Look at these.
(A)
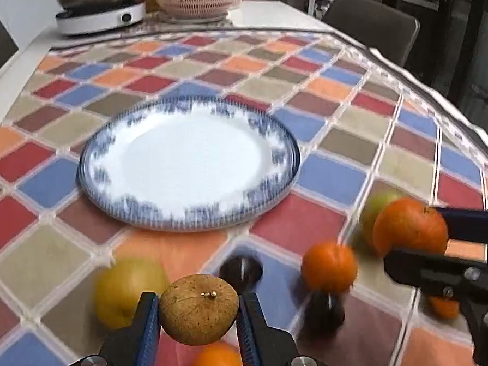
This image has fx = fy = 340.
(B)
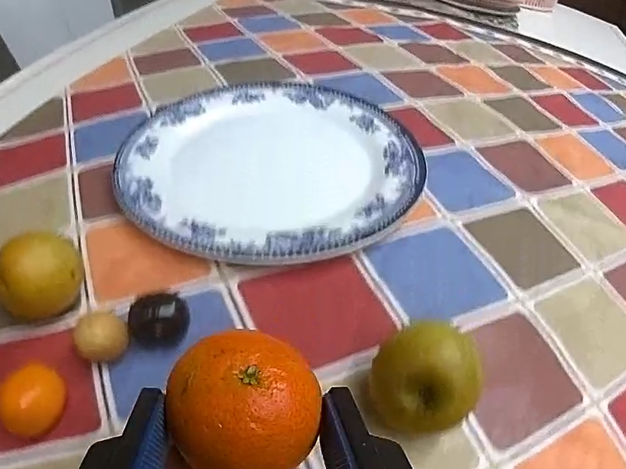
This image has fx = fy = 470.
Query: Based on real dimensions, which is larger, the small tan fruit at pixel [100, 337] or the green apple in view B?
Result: green apple
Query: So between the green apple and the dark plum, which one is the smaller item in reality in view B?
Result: dark plum
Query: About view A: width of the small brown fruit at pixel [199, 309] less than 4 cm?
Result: yep
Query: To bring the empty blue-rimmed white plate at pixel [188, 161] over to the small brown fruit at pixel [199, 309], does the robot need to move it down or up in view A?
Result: down
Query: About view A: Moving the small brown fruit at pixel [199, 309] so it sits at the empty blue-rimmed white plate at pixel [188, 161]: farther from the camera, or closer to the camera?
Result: farther
